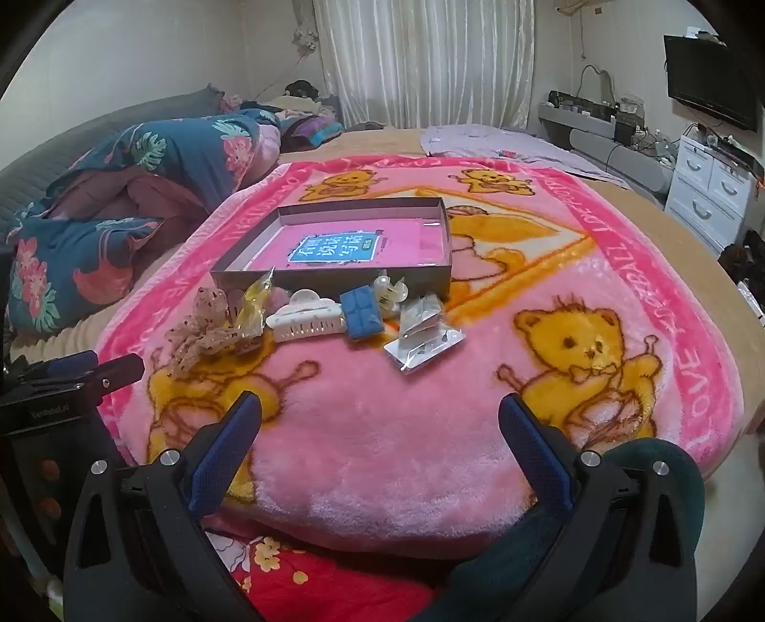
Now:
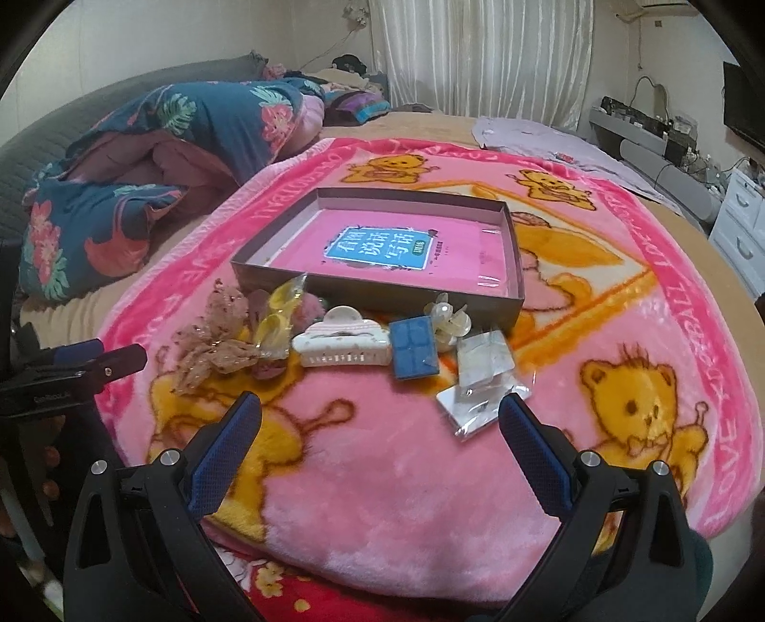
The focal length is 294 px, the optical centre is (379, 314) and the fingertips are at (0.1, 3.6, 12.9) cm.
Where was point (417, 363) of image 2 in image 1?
[364, 322]
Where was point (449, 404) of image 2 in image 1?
[394, 350]
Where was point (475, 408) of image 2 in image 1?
[414, 350]
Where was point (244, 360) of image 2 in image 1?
[228, 338]
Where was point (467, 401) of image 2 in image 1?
[407, 345]
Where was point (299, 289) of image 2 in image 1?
[267, 282]
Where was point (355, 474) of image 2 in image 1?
[323, 418]
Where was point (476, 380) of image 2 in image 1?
[411, 327]
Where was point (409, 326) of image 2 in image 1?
[355, 294]
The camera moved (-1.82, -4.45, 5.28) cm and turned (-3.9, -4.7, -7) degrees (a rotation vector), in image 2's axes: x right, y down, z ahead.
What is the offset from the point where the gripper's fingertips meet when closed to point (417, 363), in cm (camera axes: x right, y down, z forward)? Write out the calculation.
Match in image 1: (364, 322)
Lens distortion: small
With the camera's turn undone = (364, 322) rotated by (3.9, 4.7, 7) degrees = (388, 302)
Parallax in y = 302 − 363 = -61 px
Pixels from centre = 302 − 314 = -12 px
Depth = (focal length × move down − pixels from centre × move ahead) / parallax = (294 × (-4.45) − (-12) × 5.28) / (-61) = (-1308.3 − (-63.36)) / (-61) = -1244.94 / (-61) = 20.4 cm
Right of the camera = (x − centre x) × depth / focal length = (417 − 379) × 20.4 / 294 = 2.6 cm
Down from the camera = (y − centre y) × depth / focal length = (363 − 314) × 20.4 / 294 = 3.4 cm
Offset = (right, down, depth) − fingertips = (2.6, 3.4, 20.4) − (0.1, 3.6, 12.9) = (2.5, -0.2, 7.5) cm
Between the fingers? no
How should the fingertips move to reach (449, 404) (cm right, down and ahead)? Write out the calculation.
Match in image 1: (394, 350)
Lens distortion: small
With the camera's turn undone = (394, 350) rotated by (3.9, 4.7, 7) degrees = (415, 333)
Parallax in y = 333 − 404 = -71 px
Pixels from centre = 333 − 314 = 19 px
Depth = (focal length × move down − pixels from centre × move ahead) / parallax = (294 × (-4.45) − 19 × 5.28) / (-71) = (-1308.3 − 100.32) / (-71) = -1408.62 / (-71) = 19.8 cm
Right of the camera ≈ 5.0 cm
Down from the camera ≈ 6.4 cm
Offset = (right, down, depth) − fingertips = (5.0, 6.4, 19.8) − (0.1, 3.6, 12.9) = (4.9, 2.8, 6.9) cm
Between the fingers? no
